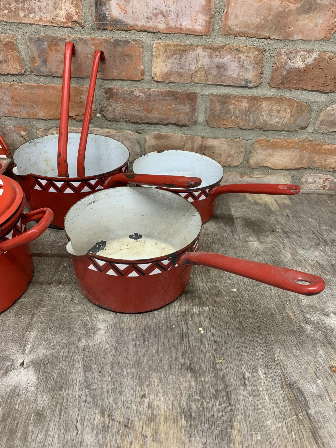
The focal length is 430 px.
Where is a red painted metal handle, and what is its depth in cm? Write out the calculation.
Location: (258, 272)
Opposite edges: (183, 255), (324, 286)
Size in pixels = √((324 - 183)² + (286 - 255)²) = 144 px
Real size ≈ 16.6 cm
Distance from the camera = focal length · real size / size in pixels = 430 · 16.6 / 144 = 49.6 cm
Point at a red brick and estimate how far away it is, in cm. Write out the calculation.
Location: (83, 57)
Opposite edges: (29, 53), (142, 61)
Size in pixels = √((142 - 29)² + (61 - 53)²) = 113 px
Real size ≈ 19.2 cm
Distance from the camera = focal length · real size / size in pixels = 430 · 19.2 / 113 = 73.1 cm
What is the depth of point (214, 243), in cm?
70.4
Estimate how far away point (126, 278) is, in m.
0.527
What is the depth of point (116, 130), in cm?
79.8
